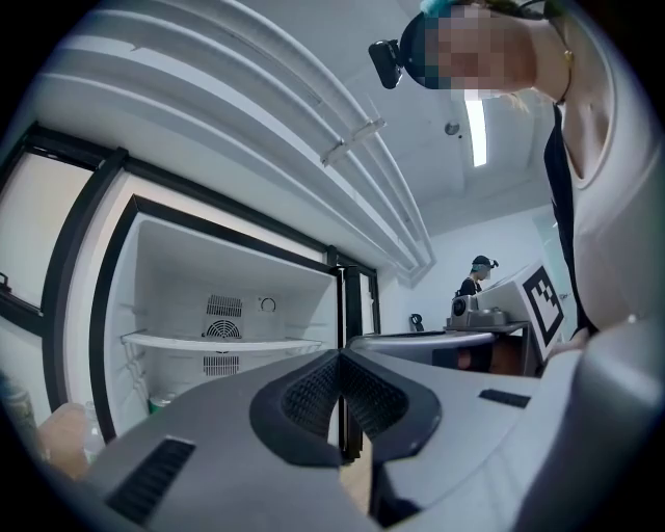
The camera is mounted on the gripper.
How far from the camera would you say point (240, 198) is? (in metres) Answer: Roughly 0.835 m.
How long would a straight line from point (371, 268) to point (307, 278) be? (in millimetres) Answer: Roughly 1784 mm.
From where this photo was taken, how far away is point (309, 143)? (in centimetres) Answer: Roughly 71.7 cm.
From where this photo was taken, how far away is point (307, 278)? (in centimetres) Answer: Roughly 34.1 cm.
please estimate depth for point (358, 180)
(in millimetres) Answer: Roughly 977 mm.
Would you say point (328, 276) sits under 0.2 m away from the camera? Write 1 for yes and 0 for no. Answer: 0
